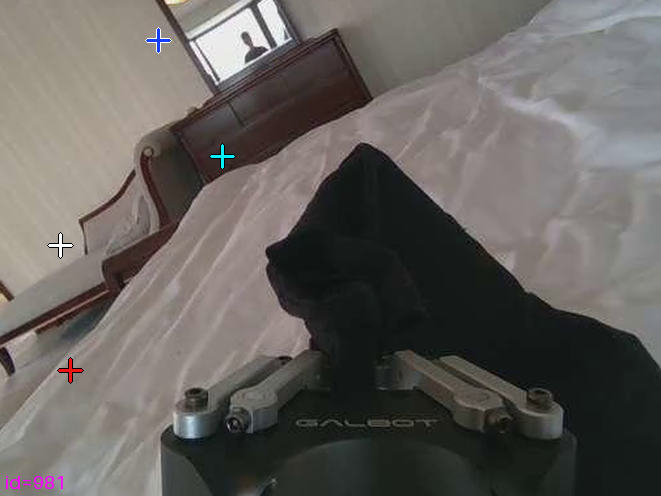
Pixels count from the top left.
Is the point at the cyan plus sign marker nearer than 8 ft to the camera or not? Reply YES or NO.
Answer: NO
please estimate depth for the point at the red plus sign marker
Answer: approximately 2.4 ft
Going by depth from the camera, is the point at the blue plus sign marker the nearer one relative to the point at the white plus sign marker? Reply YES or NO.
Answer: YES
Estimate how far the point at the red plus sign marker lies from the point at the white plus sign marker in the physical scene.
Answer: approximately 11.9 ft
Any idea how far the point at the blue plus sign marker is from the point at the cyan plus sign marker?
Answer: approximately 3.2 ft
